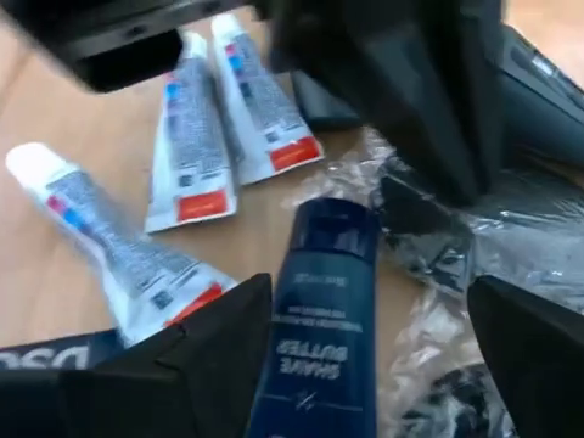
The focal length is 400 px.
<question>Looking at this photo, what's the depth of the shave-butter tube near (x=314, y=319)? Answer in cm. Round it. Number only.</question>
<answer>10</answer>
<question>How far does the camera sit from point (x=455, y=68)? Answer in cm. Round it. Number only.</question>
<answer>10</answer>
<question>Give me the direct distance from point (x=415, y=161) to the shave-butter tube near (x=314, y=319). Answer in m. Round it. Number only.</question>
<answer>0.05</answer>
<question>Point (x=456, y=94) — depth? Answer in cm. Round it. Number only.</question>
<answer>11</answer>
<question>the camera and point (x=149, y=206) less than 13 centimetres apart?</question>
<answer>no</answer>
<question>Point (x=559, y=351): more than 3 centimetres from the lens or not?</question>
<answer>yes</answer>
